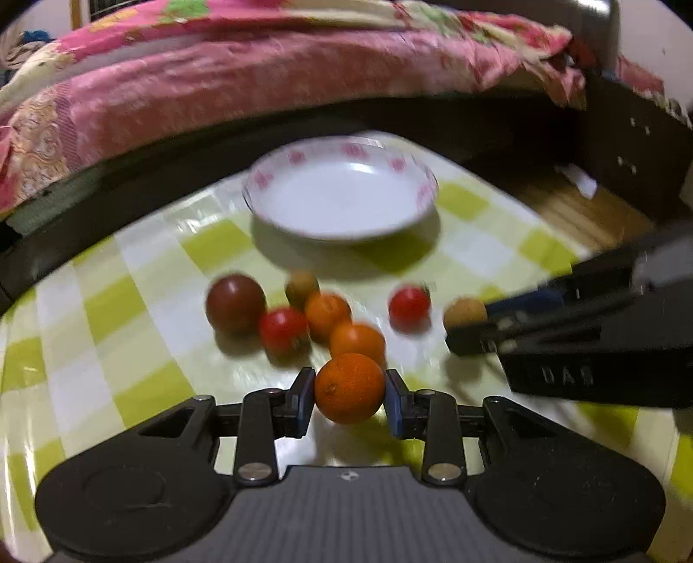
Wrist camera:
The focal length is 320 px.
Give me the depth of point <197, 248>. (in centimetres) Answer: 26.8 cm
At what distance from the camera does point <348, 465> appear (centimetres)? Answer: 15.8 cm
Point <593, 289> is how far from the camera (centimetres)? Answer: 12.6 cm
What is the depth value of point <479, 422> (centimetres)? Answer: 9.1 cm
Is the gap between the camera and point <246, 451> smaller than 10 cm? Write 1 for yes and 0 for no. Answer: 1
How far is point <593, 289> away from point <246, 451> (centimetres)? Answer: 16.3 cm
